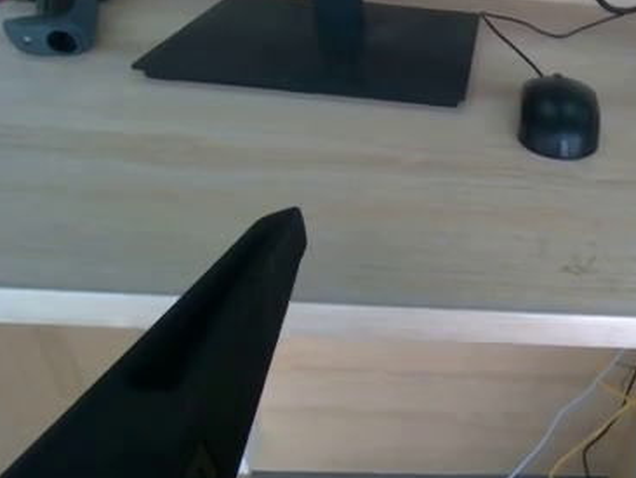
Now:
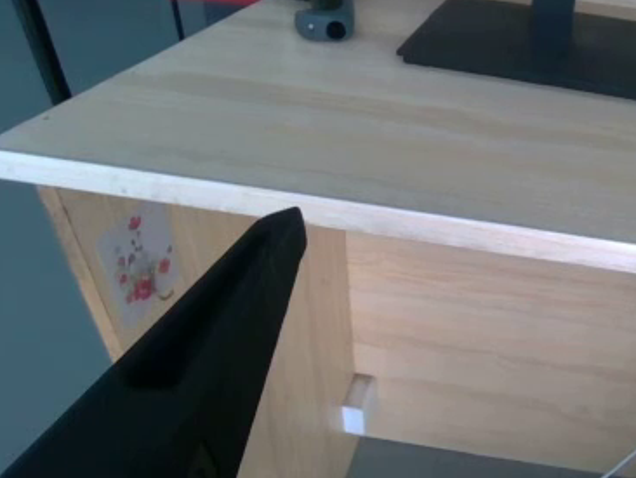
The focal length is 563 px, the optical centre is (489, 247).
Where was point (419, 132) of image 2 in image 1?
[117, 172]
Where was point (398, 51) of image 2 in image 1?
[136, 64]
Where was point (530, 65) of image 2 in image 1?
[302, 71]
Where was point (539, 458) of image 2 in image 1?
[443, 468]
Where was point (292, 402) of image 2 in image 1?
hidden
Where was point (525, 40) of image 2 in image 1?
[307, 41]
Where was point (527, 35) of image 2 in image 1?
[312, 34]
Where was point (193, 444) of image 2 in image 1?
on the gripper
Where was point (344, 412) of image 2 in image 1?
hidden
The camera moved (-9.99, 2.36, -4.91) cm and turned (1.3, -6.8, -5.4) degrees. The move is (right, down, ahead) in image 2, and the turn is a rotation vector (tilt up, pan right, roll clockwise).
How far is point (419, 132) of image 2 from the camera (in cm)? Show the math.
Match in image 1: (117, 172)
Lens distortion: small
Corrected for the turn = (117, 172) rotated by (-1.3, 6.8, 5.4) degrees = (215, 160)
Disparity in x = 215 - 419 = -204 px
Pixels from centre = 215 - 489 = -274 px
Depth = (focal length · move right - pixels from centre · move ahead) / disparity = (563 · (-9.99) - (-274) · (-4.91)) / (-204) = (-5624.37 - 1345.34) / (-204) = -6969.71 / (-204) = 34.2 cm
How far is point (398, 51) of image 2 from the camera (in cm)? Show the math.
Match in image 1: (136, 64)
Lens distortion: small
Corrected for the turn = (136, 64) rotated by (-1.3, 6.8, 5.4) degrees = (242, 62)
Disparity in x = 242 - 398 = -156 px
Pixels from centre = 242 - 489 = -247 px
Depth = (focal length · move right - pixels from centre · move ahead) / disparity = (563 · (-9.99) - (-247) · (-4.91)) / (-156) = (-5624.37 - 1212.77) / (-156) = -6837.14 / (-156) = 43.8 cm
